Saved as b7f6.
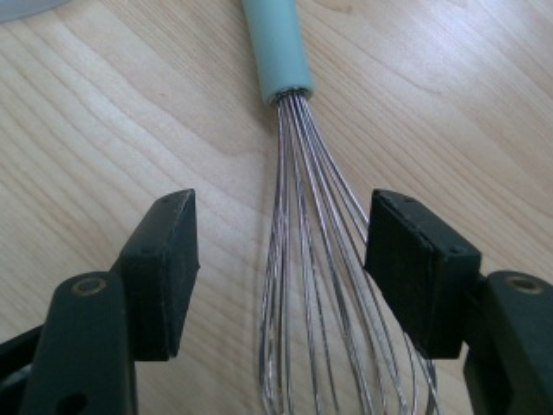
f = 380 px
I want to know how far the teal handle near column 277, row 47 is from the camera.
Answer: It's roughly 0.157 meters from the lens.
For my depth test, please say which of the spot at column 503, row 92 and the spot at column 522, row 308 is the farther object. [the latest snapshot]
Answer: The spot at column 503, row 92 is the farther one.
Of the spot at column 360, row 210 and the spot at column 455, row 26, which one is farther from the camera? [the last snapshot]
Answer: The spot at column 455, row 26 is farther.
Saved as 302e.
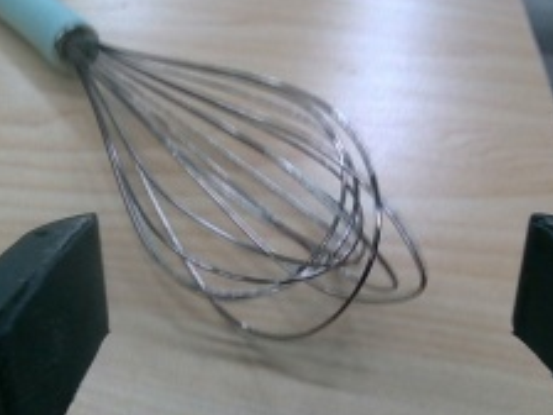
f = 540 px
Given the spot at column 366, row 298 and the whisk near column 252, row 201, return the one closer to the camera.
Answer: the spot at column 366, row 298
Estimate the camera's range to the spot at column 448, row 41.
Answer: It's roughly 0.277 meters from the lens.
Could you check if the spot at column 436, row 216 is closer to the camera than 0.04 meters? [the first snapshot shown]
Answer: nope
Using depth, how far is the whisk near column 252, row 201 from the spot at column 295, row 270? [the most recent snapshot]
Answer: 0.032 meters or so.
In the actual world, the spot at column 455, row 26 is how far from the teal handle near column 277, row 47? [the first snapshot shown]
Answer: Straight line: 0.123 meters.
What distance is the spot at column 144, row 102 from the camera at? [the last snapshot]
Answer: It's roughly 0.222 meters from the lens.
